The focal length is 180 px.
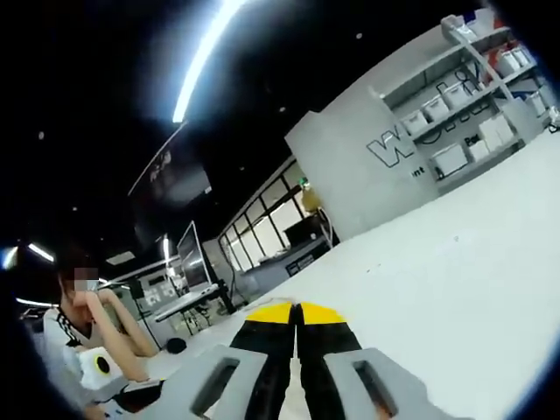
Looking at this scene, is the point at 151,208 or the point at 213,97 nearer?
the point at 151,208

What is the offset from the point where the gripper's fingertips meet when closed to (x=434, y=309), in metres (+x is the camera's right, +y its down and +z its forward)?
(0.168, 0.059, 0.031)

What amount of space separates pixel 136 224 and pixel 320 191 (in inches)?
102.80

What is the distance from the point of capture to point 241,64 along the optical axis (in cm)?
152.6

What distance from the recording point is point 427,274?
24.4cm

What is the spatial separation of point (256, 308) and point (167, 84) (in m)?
2.22

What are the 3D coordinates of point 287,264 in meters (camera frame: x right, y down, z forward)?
(-0.047, 0.595, 2.316)

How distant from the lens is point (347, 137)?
8.250 feet

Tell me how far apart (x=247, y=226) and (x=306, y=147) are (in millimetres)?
3239

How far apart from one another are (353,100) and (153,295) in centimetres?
781.7

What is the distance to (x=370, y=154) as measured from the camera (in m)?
2.38

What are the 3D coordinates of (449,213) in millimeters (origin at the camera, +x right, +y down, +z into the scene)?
(497, -13, 424)

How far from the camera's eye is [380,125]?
2.17 metres

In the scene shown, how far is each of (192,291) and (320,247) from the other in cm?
220.4

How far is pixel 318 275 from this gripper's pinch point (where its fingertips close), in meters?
0.57

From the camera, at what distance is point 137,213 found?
2.346 ft

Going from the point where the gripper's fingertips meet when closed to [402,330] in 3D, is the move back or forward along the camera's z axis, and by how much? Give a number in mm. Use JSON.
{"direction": "forward", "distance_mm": 37}

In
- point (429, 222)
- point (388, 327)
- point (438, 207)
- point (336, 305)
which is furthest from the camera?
point (438, 207)

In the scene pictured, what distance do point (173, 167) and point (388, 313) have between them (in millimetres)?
812

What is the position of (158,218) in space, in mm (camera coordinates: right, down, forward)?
(-589, 1, 670)

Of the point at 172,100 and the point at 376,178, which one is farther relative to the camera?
the point at 376,178

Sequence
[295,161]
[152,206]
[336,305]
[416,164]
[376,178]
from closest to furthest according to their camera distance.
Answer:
[336,305]
[152,206]
[416,164]
[376,178]
[295,161]

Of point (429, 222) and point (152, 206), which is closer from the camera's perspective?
point (429, 222)

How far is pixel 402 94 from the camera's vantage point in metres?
1.58

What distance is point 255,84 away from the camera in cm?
191.4

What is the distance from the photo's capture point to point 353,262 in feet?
1.96

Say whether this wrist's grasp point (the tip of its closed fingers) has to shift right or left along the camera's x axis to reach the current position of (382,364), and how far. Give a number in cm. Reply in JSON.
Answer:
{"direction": "right", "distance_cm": 2.1}
